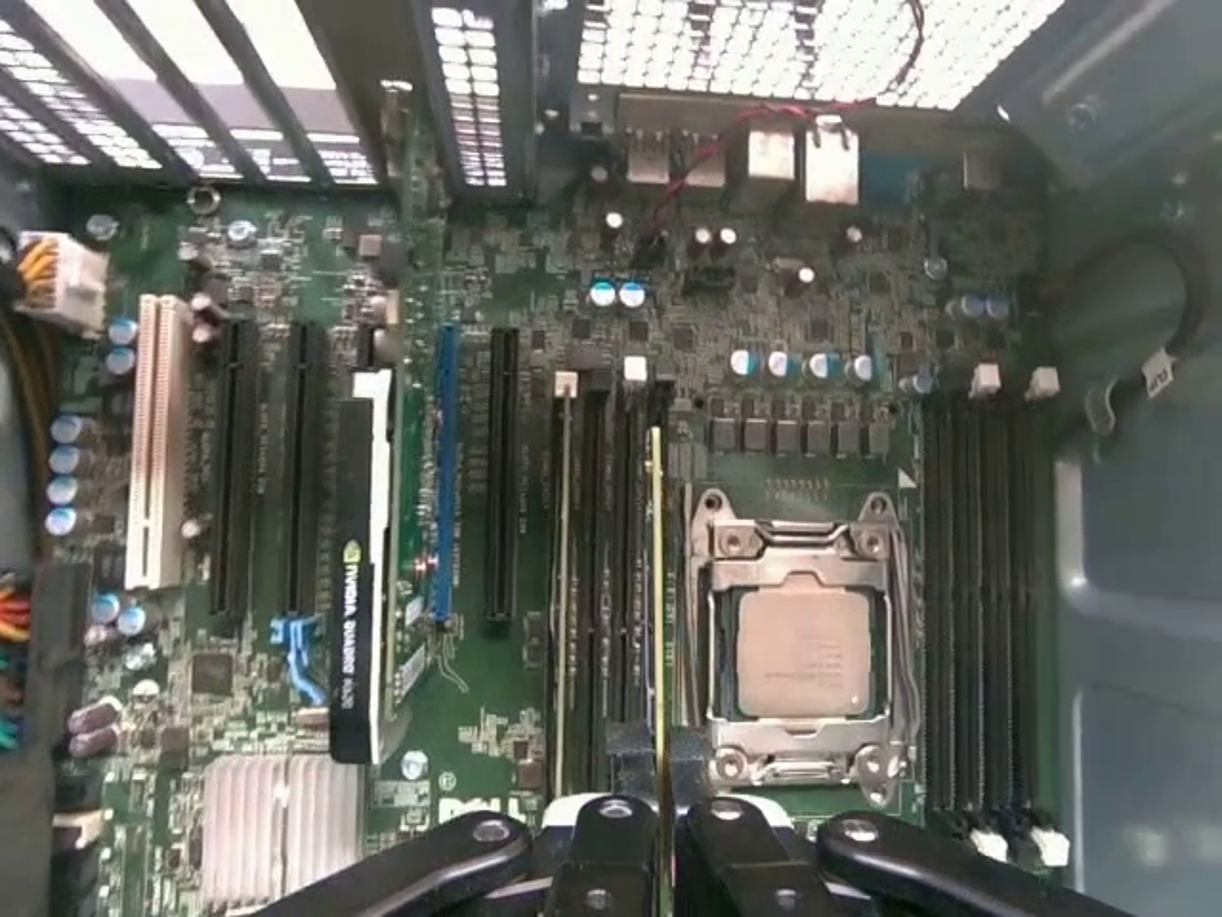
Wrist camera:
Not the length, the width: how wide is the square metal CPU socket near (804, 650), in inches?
1.7in
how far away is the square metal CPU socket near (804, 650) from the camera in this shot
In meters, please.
0.240m
